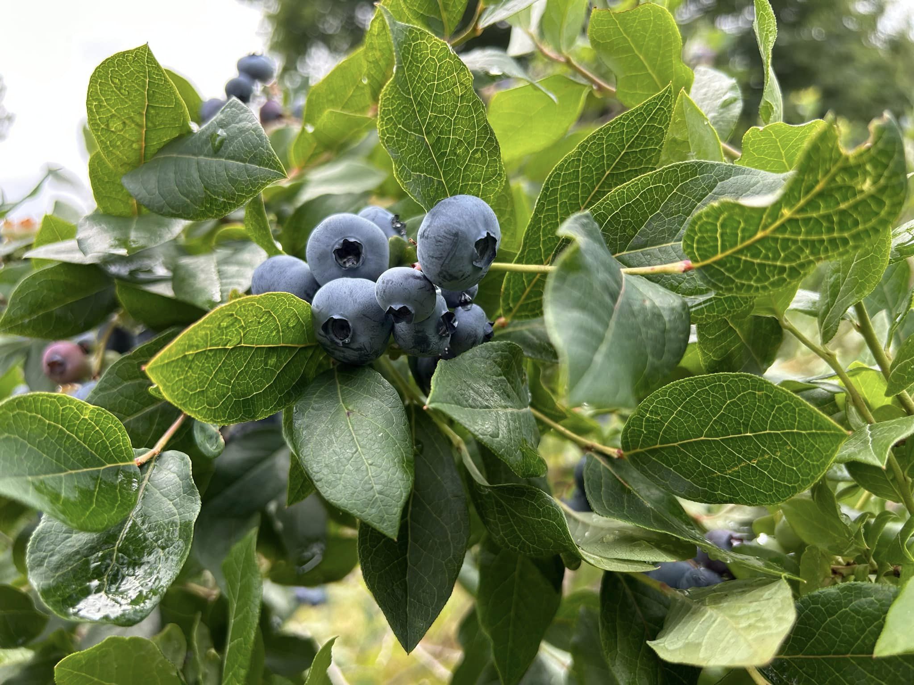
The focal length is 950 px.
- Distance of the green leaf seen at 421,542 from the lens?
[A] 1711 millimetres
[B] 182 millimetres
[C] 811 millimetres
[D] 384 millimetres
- B
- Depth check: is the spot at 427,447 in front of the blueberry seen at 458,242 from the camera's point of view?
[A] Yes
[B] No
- B
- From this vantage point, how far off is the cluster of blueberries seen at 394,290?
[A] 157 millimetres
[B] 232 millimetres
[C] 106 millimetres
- A
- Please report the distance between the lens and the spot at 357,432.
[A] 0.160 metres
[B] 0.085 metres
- A
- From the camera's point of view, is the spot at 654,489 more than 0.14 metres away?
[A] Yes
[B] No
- A
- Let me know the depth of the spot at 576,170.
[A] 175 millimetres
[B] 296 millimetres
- A
